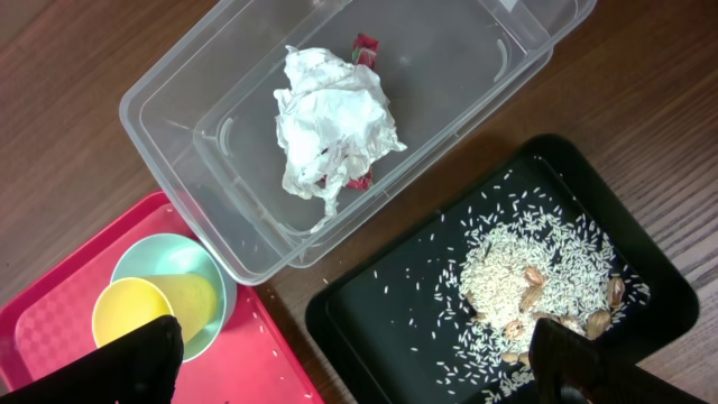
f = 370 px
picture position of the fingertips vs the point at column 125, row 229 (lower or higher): lower
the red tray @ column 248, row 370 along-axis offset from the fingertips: 18.8 cm
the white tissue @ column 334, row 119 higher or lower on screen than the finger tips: higher
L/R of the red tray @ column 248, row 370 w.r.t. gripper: left
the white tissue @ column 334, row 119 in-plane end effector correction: left 2.0 cm and up 0.5 cm
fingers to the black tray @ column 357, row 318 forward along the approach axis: 20.1 cm
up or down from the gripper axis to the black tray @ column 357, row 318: down
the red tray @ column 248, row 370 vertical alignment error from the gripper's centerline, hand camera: down 23.6 cm
